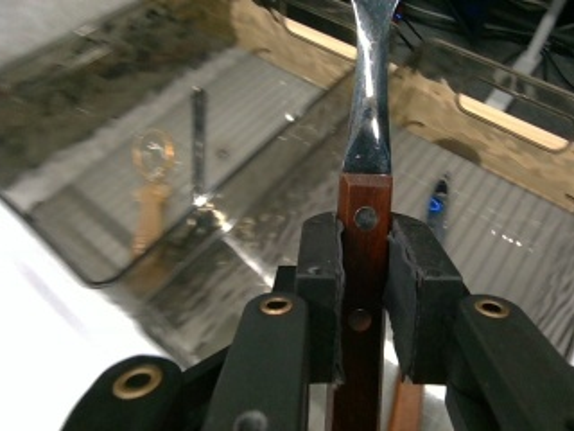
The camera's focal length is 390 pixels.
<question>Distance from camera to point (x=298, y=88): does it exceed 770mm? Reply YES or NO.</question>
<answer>NO.</answer>
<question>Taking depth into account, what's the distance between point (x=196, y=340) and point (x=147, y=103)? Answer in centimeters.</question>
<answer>Roughly 21.8cm.</answer>
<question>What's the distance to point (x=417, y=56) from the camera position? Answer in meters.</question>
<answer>Roughly 0.276m.</answer>
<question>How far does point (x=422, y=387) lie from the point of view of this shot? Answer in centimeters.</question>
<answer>Roughly 20.7cm.</answer>
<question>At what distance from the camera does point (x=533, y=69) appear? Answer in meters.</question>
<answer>Roughly 1.337m.</answer>
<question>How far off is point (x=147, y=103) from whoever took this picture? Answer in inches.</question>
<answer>Roughly 13.9in.</answer>
